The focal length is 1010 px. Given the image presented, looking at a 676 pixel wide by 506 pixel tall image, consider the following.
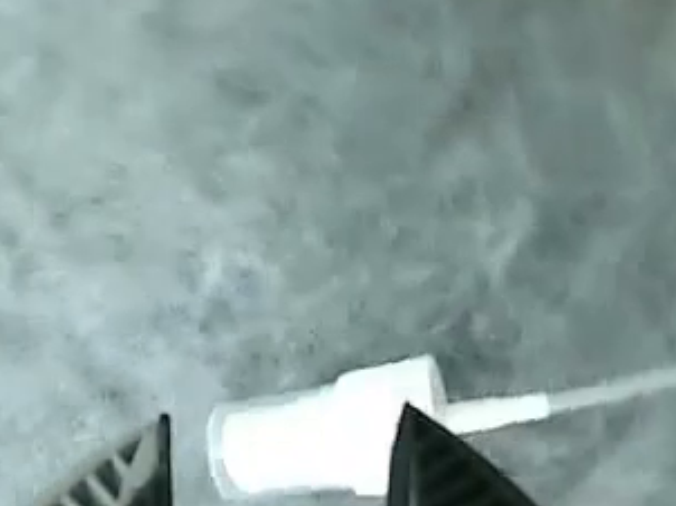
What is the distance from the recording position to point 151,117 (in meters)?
0.178

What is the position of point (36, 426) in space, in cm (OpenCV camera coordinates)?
(-5.6, 3.2, 18.5)

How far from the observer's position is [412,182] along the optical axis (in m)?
0.178

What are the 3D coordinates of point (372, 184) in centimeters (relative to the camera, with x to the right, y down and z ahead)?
(0.6, -1.2, 17.8)

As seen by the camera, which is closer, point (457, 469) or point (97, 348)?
point (457, 469)

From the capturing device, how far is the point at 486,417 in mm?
181

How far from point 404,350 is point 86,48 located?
7.7 cm

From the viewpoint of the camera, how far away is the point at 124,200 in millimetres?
180

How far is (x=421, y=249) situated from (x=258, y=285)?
0.030 meters

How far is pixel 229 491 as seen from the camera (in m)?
0.184

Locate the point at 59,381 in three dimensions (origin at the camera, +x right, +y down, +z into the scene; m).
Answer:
(-0.052, 0.024, 0.184)

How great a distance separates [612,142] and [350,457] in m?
0.070

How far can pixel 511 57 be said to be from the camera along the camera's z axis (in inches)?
6.89

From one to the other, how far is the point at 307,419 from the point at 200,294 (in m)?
0.030

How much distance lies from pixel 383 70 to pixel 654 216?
0.052 metres

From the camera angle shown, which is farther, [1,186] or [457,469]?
[1,186]

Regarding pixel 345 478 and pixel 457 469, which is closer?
pixel 457 469

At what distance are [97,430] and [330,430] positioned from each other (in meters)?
0.044

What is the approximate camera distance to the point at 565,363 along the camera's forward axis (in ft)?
0.588

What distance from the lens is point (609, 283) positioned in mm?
178

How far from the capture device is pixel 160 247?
0.181 metres
